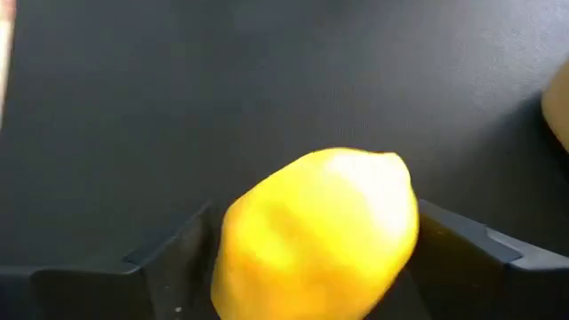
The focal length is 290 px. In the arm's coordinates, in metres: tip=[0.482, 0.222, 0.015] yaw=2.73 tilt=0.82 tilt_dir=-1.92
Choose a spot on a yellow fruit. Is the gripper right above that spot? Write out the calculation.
Yellow fruit: at (318, 232)
Where the gripper would land: (311, 209)
Error right in the image: about 0.001 m
Error up in the image: about -0.014 m
Image right, in the arm's axes = (cos(yaw), sin(yaw)) = (cos(2.73), sin(2.73)) = (-0.916, 0.400)
Image up, in the arm's axes = (-sin(yaw), cos(yaw)) = (-0.400, -0.916)
Move = error right * image right + error up * image up = 0.001 * (-0.916, 0.400) + (-0.014) * (-0.400, -0.916) = (0.005, 0.013) m
New position = tip + move = (0.482, 0.222) + (0.005, 0.013) = (0.487, 0.235) m
Length of the move = sqrt(0.005^2 + 0.013^2) = 0.014 m
Lined up (within 0.02 m)? 0.014 < 0.02, so yes
